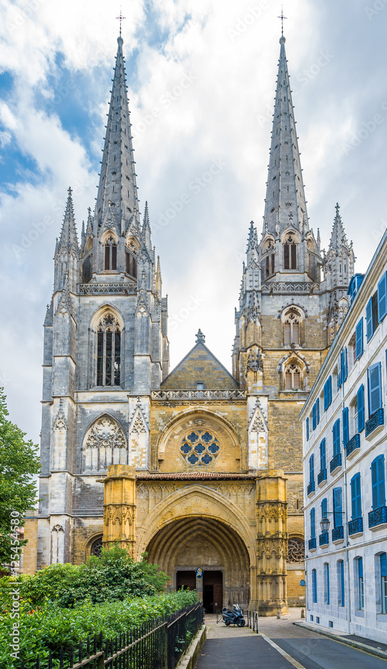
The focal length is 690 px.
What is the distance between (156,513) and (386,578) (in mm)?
15524

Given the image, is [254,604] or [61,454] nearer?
[254,604]

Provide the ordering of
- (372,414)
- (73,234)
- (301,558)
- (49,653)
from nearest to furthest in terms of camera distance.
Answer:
(49,653)
(372,414)
(301,558)
(73,234)

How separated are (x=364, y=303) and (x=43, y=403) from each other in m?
26.8

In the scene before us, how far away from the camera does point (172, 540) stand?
106 ft

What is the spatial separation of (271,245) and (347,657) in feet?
116

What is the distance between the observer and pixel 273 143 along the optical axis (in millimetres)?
49906

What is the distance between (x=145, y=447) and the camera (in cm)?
3791

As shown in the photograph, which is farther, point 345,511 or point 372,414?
point 345,511

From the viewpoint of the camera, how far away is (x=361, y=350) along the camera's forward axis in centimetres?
1711

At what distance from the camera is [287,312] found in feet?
139

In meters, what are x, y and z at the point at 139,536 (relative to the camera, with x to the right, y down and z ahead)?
(-2.23, 8.29, 28.39)

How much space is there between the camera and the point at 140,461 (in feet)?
123

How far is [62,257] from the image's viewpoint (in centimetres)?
4206

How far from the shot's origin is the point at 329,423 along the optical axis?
2175 centimetres

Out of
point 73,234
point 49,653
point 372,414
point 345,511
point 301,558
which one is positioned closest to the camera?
point 49,653

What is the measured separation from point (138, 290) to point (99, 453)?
980 centimetres

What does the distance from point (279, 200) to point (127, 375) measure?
16.3 metres

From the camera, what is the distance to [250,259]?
43562 millimetres

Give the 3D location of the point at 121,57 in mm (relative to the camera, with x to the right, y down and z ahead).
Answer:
(-5491, -21073, 52469)

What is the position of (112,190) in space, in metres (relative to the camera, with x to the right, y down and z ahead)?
(-5.54, -9.81, 47.22)

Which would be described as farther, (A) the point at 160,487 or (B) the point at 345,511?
(A) the point at 160,487

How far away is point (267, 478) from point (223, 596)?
316 inches
